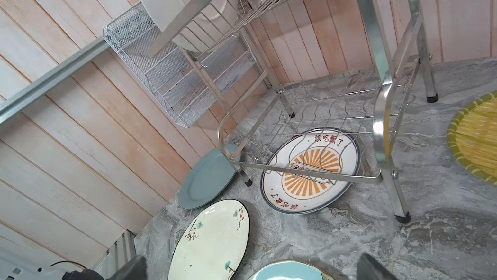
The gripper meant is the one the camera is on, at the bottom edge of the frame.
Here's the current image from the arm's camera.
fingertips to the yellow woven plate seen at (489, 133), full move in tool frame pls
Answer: Right by 31.7 cm, down by 2.9 cm, forward by 20.6 cm.
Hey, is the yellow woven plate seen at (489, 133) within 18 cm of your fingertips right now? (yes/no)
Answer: No.
